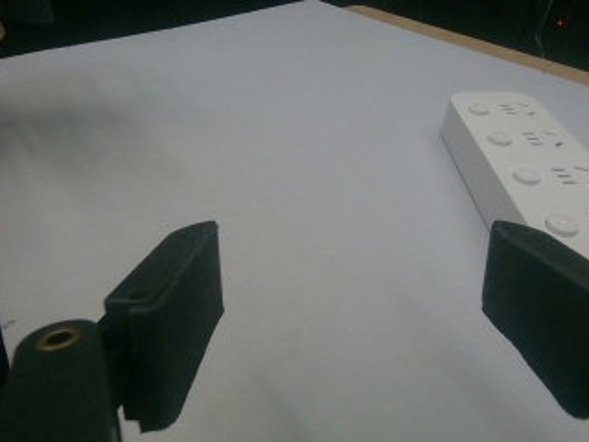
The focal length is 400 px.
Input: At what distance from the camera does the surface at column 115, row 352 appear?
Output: Maybe 6.8 cm.
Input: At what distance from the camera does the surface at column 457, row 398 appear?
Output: Maybe 16.1 cm.
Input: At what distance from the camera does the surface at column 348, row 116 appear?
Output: Maybe 34.5 cm.
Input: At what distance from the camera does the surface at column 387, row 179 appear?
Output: Maybe 27.6 cm.
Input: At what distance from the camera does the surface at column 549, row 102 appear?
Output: Maybe 36.1 cm.
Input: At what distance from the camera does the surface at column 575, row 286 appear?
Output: Maybe 7.0 cm.
